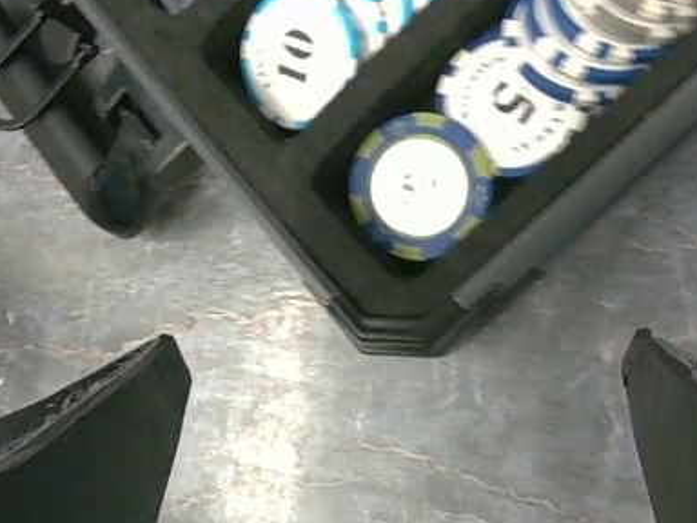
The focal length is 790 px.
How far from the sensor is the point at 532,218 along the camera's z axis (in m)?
0.191

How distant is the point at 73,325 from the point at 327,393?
0.101 meters

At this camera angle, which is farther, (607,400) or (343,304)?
(607,400)

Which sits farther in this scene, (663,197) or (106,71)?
(106,71)

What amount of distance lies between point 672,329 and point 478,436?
0.067m

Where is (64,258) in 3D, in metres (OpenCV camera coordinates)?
(-0.103, -0.001, 0.297)

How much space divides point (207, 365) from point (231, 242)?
43 mm

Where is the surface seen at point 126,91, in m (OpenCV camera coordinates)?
(-0.065, -0.050, 0.236)

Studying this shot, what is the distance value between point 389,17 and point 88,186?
0.118 meters

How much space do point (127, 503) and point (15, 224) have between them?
21.1 cm

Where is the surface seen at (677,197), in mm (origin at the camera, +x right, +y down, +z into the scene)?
(98, -19, 226)

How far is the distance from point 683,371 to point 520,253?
0.254 feet

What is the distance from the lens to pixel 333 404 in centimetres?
25.6

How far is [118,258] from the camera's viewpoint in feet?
0.947

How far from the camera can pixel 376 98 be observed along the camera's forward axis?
8.10 inches

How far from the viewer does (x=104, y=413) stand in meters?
0.114

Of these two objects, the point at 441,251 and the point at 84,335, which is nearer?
the point at 441,251

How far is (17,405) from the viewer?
29.7 centimetres

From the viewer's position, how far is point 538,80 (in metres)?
0.197

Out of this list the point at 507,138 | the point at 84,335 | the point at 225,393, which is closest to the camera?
the point at 507,138

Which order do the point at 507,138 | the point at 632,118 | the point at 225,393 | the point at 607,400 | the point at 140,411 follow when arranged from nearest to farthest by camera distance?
1. the point at 140,411
2. the point at 632,118
3. the point at 507,138
4. the point at 607,400
5. the point at 225,393

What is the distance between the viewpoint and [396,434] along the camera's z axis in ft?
0.812

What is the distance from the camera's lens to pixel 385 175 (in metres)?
0.214
